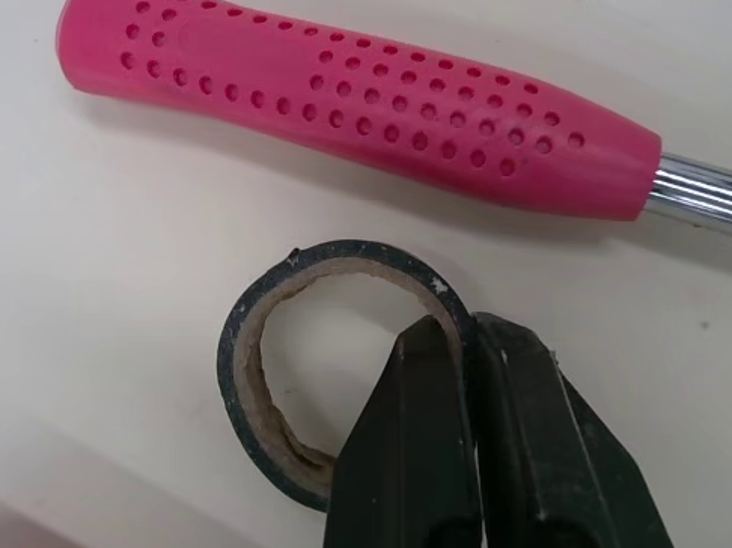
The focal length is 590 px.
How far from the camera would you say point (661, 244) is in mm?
97

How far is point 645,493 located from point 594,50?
78 millimetres

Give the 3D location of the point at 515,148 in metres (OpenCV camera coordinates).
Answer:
(0.023, -0.019, 0.089)

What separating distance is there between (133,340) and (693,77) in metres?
0.110

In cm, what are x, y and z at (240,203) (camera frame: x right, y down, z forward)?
(-2.3, -1.3, 11.0)

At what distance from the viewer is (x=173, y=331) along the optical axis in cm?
10.7

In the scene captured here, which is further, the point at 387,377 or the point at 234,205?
the point at 234,205

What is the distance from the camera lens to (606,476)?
0.061 m

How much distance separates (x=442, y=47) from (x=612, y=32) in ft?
0.102

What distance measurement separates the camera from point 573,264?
0.099 metres

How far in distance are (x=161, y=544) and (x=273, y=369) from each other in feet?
0.124

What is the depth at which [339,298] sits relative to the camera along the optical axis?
10.4 cm

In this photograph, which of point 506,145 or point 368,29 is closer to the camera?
point 506,145

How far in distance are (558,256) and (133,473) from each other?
0.085 m

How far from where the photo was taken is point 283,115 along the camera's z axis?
0.097m

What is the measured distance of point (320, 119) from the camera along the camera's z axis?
0.313 ft

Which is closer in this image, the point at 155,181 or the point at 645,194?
the point at 645,194

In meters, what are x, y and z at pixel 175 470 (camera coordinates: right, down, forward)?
(-0.034, 0.035, 0.107)

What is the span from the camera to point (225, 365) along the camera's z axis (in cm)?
9.2

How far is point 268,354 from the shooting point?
10.4cm

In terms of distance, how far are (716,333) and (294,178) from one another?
78mm
